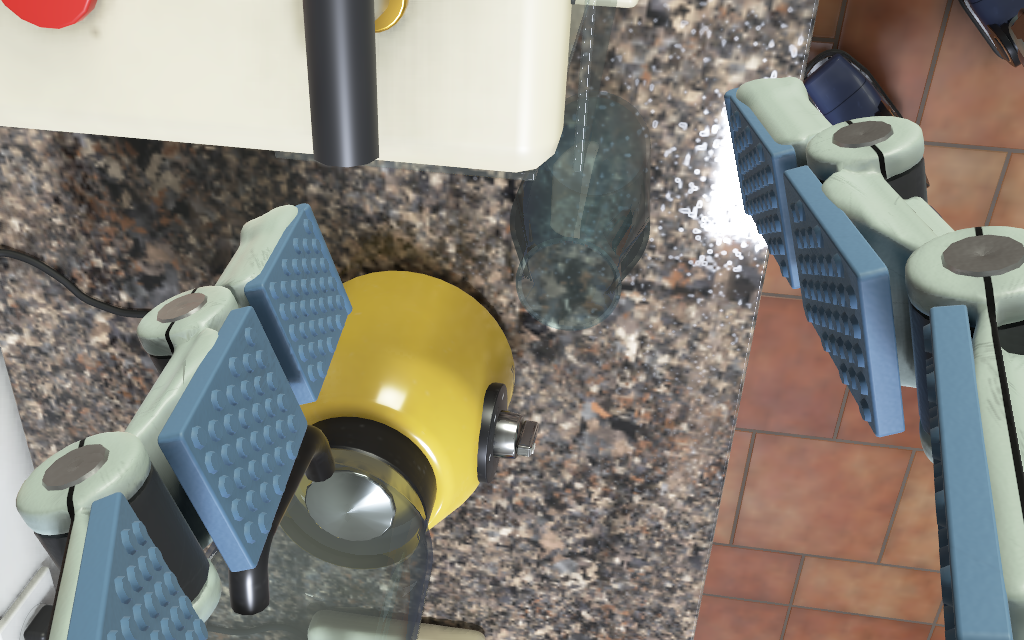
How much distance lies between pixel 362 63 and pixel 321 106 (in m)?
0.017

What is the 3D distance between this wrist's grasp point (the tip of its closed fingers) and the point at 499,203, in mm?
532

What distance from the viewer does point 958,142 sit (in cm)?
153.4

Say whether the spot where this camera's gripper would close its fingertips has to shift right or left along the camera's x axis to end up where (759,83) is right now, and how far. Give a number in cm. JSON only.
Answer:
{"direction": "right", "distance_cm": 4.0}

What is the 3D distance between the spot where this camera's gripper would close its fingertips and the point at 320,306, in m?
0.041

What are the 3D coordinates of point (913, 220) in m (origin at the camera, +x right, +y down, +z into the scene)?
(0.049, -0.012, 0.120)

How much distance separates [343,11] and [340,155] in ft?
0.134

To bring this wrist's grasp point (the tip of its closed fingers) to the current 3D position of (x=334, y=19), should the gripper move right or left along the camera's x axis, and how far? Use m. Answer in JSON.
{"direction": "left", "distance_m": 0.050}

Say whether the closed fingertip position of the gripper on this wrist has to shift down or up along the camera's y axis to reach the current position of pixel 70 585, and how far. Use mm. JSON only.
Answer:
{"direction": "down", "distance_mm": 40}

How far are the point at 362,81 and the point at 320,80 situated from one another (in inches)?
0.45

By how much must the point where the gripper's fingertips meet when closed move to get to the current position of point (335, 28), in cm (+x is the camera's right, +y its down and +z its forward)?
(-5.0, -6.5, 9.1)

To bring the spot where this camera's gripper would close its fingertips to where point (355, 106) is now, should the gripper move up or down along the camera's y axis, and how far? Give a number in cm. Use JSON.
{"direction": "up", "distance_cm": 4.7}

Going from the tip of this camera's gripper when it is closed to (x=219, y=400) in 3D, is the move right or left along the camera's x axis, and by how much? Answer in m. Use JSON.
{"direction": "left", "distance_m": 0.043}

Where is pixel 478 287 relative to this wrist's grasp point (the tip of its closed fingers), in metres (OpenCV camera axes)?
(-0.028, -0.012, 0.565)

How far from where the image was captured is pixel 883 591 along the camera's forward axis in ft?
6.644

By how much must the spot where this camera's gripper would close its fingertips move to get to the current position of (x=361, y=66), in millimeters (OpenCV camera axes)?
(-44, -57, 99)

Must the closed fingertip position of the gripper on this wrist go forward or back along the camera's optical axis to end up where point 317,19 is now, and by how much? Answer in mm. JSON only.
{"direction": "forward", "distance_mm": 91}

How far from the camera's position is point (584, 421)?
0.784 meters

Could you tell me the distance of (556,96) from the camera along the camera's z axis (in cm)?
31.5

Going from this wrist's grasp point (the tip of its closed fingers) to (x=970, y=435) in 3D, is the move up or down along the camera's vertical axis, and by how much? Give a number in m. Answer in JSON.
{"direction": "down", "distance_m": 0.023}
